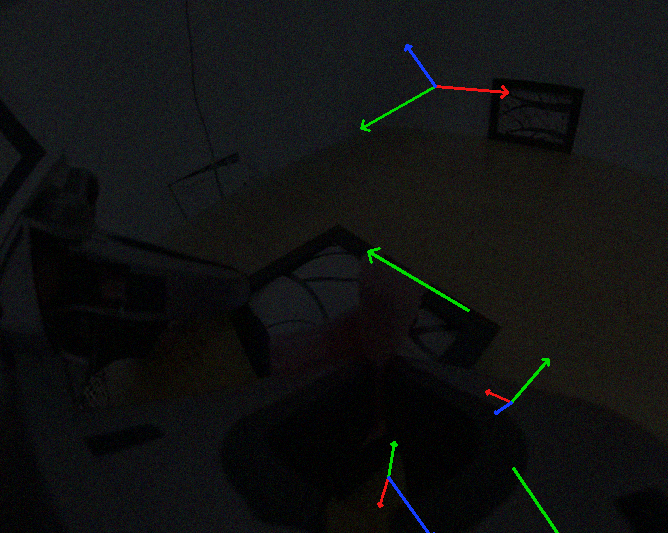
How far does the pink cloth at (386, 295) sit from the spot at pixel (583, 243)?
19 cm.
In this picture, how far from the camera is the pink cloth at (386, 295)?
11 cm.
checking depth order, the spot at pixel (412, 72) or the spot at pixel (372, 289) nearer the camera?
The spot at pixel (372, 289).
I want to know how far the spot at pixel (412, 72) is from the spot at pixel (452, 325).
48 cm.
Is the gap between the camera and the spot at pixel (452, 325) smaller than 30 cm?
Yes.
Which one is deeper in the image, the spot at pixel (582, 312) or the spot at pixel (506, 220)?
The spot at pixel (506, 220).
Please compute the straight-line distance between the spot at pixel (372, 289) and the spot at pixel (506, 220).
17 cm.
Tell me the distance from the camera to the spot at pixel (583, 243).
14 cm.
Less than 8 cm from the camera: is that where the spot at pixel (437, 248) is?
No.
